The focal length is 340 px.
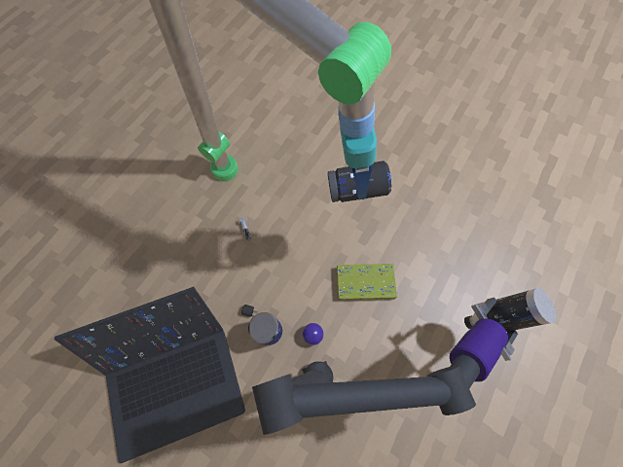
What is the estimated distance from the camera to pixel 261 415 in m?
0.462

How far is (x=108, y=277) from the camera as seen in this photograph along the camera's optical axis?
99.5cm

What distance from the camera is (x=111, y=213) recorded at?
1.068m

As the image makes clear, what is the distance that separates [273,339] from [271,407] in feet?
1.217

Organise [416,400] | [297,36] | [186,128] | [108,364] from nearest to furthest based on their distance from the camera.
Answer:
[297,36]
[416,400]
[108,364]
[186,128]

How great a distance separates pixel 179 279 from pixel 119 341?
224 millimetres

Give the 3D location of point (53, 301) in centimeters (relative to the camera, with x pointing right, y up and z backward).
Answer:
(-73.5, -19.2, -97.4)

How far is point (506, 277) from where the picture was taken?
973mm

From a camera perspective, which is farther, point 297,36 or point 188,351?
point 188,351

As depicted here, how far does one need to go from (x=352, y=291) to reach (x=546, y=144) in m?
0.822

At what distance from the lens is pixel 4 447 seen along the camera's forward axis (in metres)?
0.847

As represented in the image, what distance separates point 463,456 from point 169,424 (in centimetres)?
72.0

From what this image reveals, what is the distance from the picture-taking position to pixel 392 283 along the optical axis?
3.097ft

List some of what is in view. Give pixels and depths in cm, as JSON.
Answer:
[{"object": "bottle", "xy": [520, 310], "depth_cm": 68.1}, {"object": "ball", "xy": [312, 334], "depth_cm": 87.4}, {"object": "box", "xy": [366, 282], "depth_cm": 94.6}, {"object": "jar", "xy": [348, 187], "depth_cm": 64.6}]

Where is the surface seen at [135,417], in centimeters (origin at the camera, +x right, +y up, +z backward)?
(-43.8, -46.0, -85.4)

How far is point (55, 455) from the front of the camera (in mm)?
839

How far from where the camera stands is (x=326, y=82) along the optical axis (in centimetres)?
42.2

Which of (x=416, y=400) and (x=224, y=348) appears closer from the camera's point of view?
(x=416, y=400)
